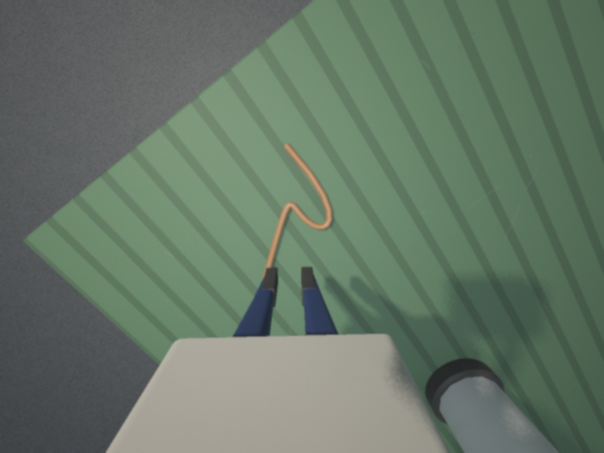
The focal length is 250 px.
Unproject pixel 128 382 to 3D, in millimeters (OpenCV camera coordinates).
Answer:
(-810, 731, 1147)

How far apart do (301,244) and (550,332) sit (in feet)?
1.072

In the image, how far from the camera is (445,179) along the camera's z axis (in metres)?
0.246

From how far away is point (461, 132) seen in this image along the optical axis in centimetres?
23.5

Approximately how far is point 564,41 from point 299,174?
0.263 m

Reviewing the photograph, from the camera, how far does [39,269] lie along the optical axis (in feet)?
3.237

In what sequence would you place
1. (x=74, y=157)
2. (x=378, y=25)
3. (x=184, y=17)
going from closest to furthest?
(x=378, y=25) → (x=184, y=17) → (x=74, y=157)

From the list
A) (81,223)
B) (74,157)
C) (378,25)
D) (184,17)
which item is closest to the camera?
(378,25)

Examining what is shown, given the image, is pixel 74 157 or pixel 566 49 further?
pixel 74 157

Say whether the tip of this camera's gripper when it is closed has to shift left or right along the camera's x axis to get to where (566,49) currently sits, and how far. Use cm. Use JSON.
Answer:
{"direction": "right", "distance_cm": 24.6}

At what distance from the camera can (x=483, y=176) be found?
0.809 feet

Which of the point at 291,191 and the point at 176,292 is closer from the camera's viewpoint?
the point at 291,191

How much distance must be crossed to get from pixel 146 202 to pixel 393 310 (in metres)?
0.287

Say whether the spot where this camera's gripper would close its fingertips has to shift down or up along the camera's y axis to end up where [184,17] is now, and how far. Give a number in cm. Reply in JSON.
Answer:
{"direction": "up", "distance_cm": 70.6}

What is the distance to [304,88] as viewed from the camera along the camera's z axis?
21.9 cm

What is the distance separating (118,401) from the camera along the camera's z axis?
1.173 meters

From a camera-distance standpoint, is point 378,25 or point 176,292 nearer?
point 378,25

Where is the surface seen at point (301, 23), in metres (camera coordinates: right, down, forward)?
(0.000, -0.171, 0.206)

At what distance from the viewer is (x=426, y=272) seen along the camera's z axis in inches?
10.70

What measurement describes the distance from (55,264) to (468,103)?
1.437 ft

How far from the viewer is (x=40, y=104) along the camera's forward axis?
0.835 meters

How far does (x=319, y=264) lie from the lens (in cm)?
26.4

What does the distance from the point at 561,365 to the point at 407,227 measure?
0.289 meters

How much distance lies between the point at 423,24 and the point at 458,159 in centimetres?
12.2

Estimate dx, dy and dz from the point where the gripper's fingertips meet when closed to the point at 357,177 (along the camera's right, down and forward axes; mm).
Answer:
(63, -83, 67)

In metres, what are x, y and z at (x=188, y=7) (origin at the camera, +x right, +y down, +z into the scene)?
(-0.362, -0.699, 0.781)

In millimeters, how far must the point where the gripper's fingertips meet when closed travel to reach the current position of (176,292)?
162
